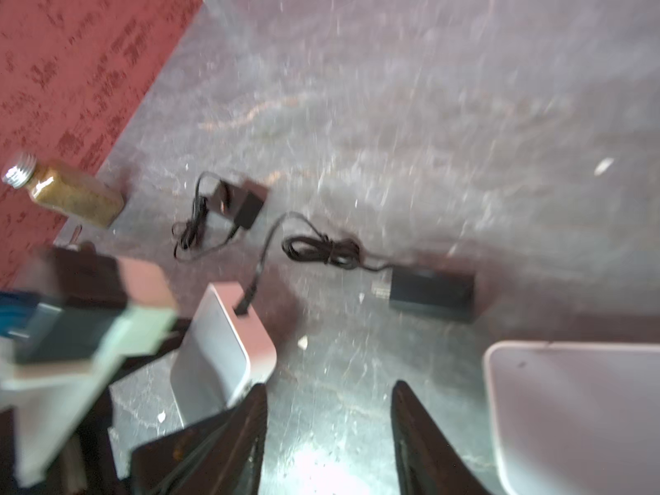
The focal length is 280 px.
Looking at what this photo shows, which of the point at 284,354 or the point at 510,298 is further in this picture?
the point at 284,354

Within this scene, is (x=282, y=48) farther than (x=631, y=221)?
Yes

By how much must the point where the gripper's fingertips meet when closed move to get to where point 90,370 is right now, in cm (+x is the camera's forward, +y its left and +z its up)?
(1.4, 9.2, 0.3)

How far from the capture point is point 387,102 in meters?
0.274

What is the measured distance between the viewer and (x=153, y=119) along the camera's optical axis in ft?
1.523

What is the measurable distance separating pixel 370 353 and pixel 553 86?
23.7 cm

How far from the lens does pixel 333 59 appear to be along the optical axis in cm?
32.9

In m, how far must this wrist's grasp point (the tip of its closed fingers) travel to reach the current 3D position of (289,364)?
0.142

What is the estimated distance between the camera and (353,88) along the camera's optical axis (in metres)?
0.299

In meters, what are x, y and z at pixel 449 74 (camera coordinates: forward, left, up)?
(0.256, -0.110, 0.151)

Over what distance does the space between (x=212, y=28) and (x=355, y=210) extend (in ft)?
1.562

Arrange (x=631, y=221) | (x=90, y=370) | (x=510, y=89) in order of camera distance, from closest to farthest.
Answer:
(x=90, y=370), (x=631, y=221), (x=510, y=89)

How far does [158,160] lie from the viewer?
0.414m

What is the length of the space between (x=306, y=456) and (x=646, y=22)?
38.3 cm

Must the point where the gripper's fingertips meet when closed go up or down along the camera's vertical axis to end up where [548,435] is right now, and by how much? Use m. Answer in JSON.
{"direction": "down", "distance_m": 0.038}

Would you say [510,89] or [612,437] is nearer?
[612,437]

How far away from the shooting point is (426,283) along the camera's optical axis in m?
0.174

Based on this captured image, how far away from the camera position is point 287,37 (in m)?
0.382

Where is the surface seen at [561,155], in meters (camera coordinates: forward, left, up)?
(0.197, -0.163, 0.061)

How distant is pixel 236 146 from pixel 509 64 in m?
0.295

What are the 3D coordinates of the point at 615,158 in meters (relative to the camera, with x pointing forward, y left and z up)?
(0.184, -0.187, 0.055)

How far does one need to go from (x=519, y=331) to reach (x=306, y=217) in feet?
0.607

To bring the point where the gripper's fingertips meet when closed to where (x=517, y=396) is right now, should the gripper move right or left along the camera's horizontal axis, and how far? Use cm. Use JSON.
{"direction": "right", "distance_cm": 10.1}

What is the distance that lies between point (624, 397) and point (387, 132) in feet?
0.746

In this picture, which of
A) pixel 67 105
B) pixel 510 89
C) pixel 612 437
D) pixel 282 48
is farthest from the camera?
pixel 67 105

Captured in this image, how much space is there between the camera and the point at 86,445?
0.465 ft

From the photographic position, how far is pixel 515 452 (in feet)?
0.470
